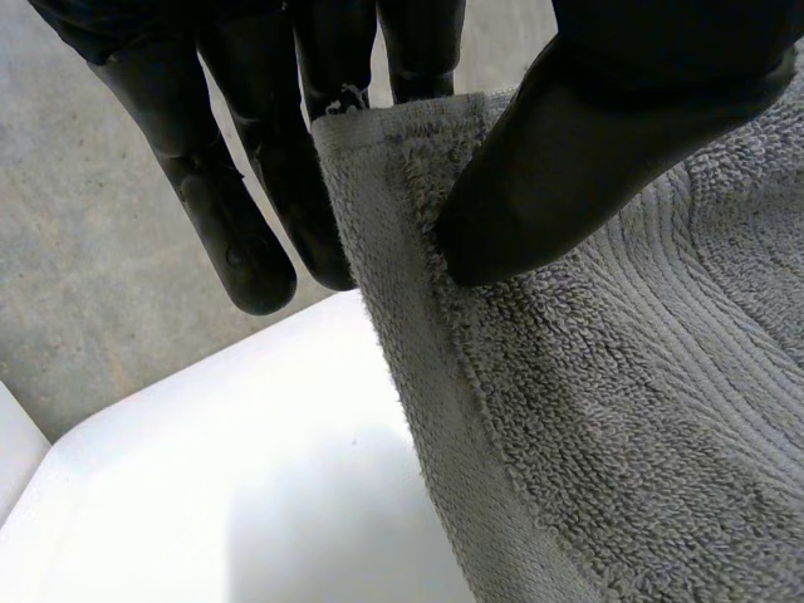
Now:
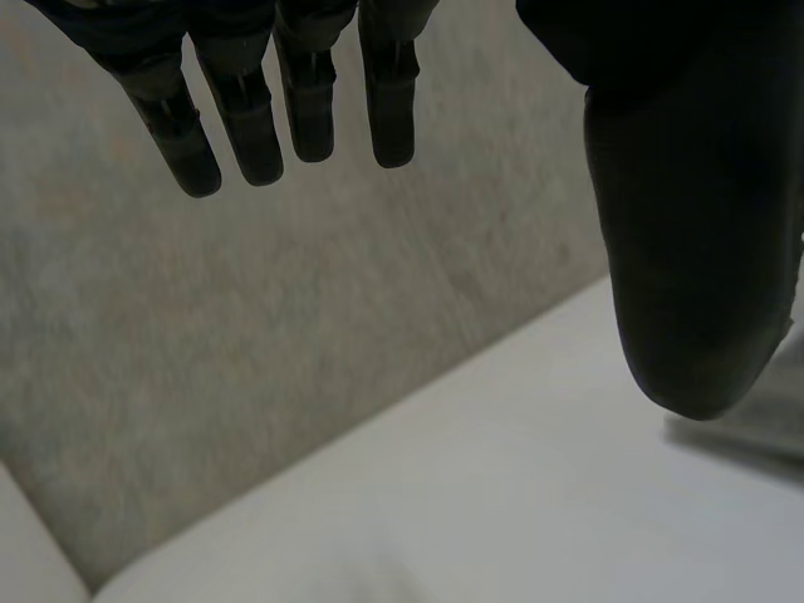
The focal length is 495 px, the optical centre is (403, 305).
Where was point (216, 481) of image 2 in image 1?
[193, 329]
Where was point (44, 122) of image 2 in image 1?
out of view
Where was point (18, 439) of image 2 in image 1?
out of view
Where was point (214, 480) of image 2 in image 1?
[190, 328]
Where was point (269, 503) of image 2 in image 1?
[255, 353]
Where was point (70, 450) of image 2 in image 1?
[14, 277]
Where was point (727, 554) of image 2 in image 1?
out of view
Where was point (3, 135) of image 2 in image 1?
out of view
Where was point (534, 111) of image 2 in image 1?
out of view
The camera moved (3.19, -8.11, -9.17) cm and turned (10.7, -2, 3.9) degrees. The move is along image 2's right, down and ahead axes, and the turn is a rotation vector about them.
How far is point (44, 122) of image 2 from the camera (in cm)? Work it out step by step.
Same point in image 1: out of view, so can't triangulate
Depth ≈ 54.7 cm
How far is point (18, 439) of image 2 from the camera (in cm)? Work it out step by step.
Same point in image 1: out of view, so can't triangulate
Depth ≈ 54.4 cm
